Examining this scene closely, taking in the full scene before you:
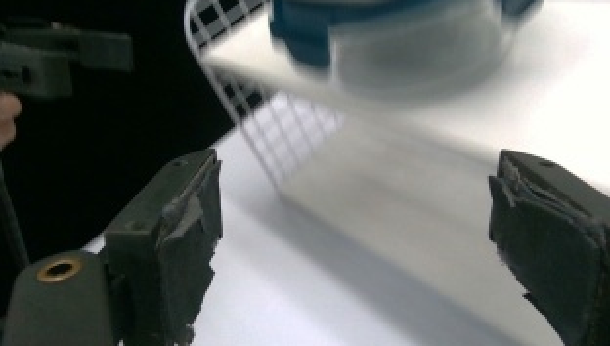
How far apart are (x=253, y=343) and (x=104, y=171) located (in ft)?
2.788

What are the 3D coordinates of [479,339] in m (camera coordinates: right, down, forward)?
(0.137, 0.129, 0.331)

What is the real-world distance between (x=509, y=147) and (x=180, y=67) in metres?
1.033

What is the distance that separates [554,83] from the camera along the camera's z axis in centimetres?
21.8

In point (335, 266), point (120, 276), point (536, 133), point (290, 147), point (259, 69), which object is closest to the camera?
point (120, 276)

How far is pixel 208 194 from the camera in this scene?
3.56 inches

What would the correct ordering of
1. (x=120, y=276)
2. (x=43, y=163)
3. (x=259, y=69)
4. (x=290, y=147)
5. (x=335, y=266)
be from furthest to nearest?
(x=43, y=163) > (x=290, y=147) > (x=335, y=266) > (x=259, y=69) > (x=120, y=276)

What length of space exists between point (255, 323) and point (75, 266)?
37.2 centimetres

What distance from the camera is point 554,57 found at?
0.230 metres

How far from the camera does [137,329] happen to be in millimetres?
74

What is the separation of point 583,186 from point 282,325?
0.363m

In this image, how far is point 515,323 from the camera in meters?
0.316

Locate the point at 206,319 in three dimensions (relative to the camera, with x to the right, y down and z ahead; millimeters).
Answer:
(-99, 148, 440)

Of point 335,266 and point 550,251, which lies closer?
point 550,251

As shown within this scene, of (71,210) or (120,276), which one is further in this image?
(71,210)

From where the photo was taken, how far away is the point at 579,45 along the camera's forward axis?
0.230 m

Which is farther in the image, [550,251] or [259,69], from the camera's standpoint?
[259,69]

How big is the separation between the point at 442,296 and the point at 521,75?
20.5 centimetres

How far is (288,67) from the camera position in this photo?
12.30 inches

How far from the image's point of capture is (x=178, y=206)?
0.078 metres

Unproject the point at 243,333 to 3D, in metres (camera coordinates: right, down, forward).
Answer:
(-0.058, 0.153, 0.415)

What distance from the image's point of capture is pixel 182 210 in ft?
0.260

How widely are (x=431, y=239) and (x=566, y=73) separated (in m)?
0.208
